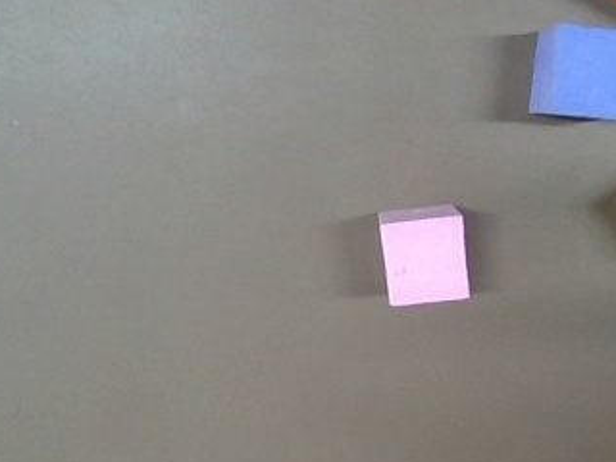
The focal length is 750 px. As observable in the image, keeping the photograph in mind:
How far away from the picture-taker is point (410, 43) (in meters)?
0.576

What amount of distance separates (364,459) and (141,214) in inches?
11.14

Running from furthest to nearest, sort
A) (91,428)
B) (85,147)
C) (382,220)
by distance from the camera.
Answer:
(91,428) → (85,147) → (382,220)

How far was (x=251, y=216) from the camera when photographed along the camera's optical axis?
0.610 m

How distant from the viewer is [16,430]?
66.0 centimetres

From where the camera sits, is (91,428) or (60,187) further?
(91,428)

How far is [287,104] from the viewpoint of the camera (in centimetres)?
59.1

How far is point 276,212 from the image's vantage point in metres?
0.608

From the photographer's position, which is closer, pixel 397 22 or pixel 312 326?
pixel 397 22

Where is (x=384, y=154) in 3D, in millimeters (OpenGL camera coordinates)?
(61, 60, -593)

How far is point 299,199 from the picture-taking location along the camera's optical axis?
60.5 cm

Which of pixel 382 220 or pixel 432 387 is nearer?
pixel 382 220

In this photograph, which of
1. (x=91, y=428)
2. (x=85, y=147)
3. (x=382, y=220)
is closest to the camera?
(x=382, y=220)

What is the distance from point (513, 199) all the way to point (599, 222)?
0.241 feet

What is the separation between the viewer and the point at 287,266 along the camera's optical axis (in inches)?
24.24

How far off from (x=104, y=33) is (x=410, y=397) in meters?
0.384

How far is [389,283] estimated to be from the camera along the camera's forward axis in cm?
55.1

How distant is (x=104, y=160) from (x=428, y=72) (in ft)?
0.871

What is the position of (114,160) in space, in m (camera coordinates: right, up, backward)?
(-0.154, 0.056, -0.609)

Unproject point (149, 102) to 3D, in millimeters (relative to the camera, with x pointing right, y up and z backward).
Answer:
(-124, 100, -598)

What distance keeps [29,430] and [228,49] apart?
372 mm

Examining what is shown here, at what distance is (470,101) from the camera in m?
0.581

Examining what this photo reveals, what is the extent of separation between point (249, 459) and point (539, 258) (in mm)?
304
